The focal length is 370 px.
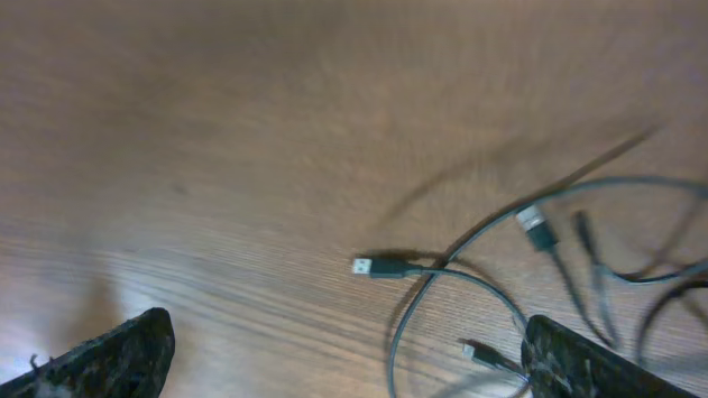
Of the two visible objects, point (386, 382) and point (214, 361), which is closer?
point (386, 382)

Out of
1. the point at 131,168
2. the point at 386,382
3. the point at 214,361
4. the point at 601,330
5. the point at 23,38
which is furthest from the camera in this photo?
the point at 23,38

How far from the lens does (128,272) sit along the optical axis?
1.068ft

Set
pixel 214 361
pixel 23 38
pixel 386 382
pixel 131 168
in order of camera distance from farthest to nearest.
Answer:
pixel 23 38
pixel 131 168
pixel 214 361
pixel 386 382

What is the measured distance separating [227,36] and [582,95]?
0.899 ft

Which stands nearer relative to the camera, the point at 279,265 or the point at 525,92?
the point at 525,92

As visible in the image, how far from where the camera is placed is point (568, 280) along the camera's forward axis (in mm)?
239

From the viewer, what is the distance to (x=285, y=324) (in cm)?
28.8

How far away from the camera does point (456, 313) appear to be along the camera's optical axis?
256 millimetres

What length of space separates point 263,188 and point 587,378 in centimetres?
25.6

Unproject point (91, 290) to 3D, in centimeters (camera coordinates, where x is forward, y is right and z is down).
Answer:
(33.6, -24.6, 8.6)

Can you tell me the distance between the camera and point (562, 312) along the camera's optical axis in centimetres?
23.9

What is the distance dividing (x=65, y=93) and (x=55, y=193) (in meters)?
0.097

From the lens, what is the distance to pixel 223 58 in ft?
0.997

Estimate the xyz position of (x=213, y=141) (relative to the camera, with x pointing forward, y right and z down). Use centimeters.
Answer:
(30.5, -11.8, -4.8)

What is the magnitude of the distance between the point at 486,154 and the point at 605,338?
140 millimetres

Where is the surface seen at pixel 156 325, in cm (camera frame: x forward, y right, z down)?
(8.7, -4.7, 3.0)

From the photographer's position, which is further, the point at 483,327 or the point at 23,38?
the point at 23,38

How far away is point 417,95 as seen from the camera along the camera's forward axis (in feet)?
0.865

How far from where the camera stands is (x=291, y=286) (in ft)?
0.942

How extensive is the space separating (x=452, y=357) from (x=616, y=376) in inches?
8.26

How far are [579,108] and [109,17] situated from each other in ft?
1.327

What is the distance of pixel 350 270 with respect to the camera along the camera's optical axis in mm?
275
